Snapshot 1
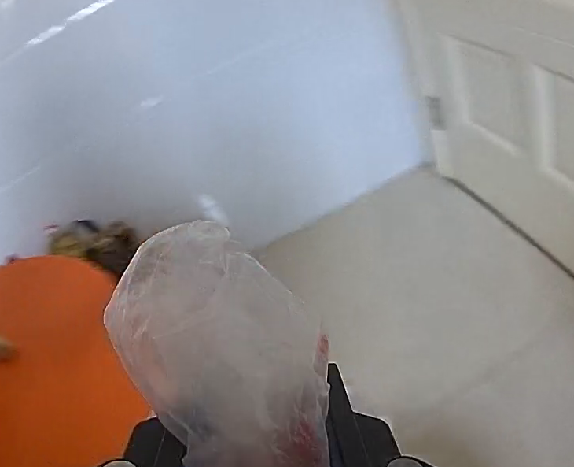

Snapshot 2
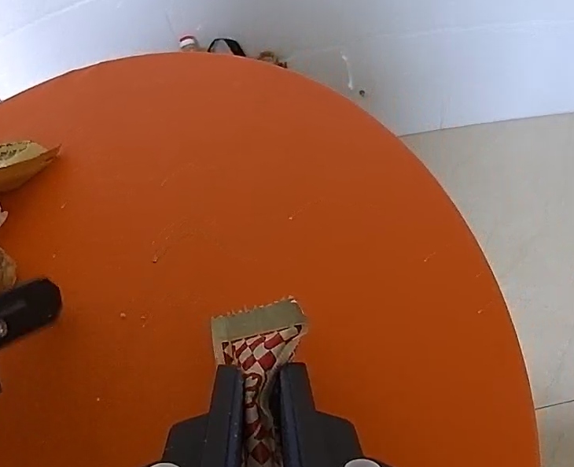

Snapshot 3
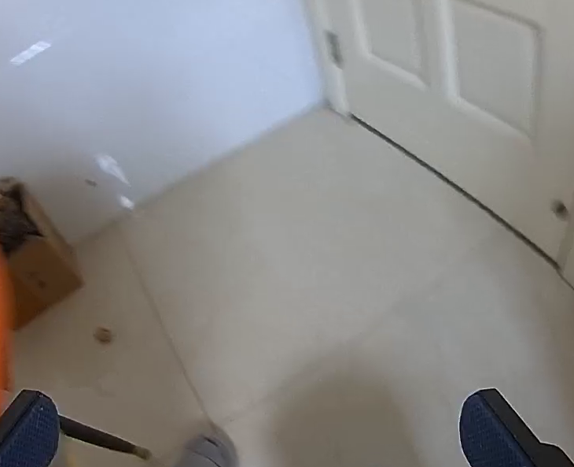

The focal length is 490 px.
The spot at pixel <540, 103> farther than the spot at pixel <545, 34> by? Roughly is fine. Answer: roughly 0.11 metres
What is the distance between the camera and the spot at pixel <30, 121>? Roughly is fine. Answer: roughly 1.14 metres
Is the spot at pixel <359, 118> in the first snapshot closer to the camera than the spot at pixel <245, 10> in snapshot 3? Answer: no
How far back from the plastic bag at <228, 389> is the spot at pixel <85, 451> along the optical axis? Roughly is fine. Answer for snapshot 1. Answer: roughly 0.19 metres
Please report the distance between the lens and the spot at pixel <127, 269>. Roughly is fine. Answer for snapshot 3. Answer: roughly 1.27 metres
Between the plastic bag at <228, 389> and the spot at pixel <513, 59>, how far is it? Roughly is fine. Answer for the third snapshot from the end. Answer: roughly 1.09 metres
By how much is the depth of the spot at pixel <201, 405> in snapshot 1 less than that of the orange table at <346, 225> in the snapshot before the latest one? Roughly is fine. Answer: 0.08 metres
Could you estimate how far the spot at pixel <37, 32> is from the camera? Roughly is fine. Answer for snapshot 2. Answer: roughly 1.01 metres
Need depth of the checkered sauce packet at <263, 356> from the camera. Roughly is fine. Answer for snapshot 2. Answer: roughly 0.13 metres
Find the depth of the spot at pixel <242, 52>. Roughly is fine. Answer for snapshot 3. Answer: roughly 1.36 metres
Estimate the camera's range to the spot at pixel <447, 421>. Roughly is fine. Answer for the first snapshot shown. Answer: roughly 0.93 metres
